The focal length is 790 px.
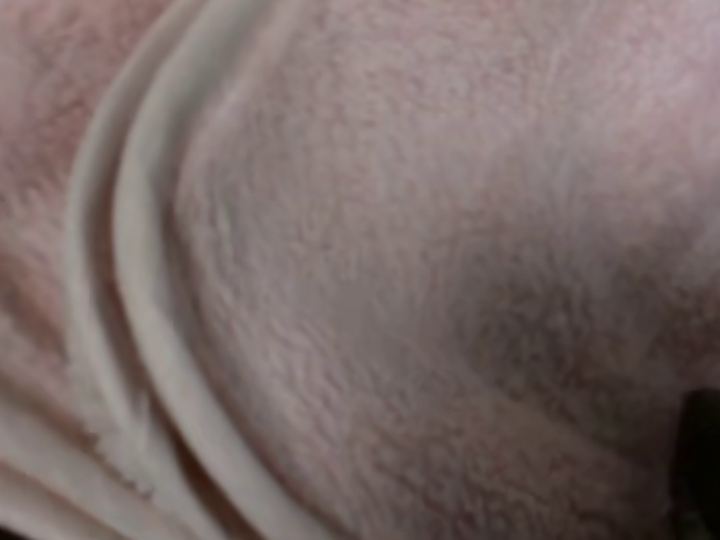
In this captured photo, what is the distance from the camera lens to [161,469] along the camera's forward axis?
0.310 ft

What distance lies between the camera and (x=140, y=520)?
0.311ft

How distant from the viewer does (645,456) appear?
0.333 ft

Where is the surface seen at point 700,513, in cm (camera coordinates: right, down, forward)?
(3.8, 2.7, 9.0)

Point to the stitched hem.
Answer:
[138,291]

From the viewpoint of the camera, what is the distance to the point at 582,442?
4.10 inches

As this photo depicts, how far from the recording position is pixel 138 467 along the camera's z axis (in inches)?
3.73

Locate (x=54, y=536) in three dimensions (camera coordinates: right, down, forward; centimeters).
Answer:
(-3.4, 3.0, 8.8)

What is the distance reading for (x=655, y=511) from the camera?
0.321 ft

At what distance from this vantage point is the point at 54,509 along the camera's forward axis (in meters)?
0.092

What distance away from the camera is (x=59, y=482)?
9.6cm

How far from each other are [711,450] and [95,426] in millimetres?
73
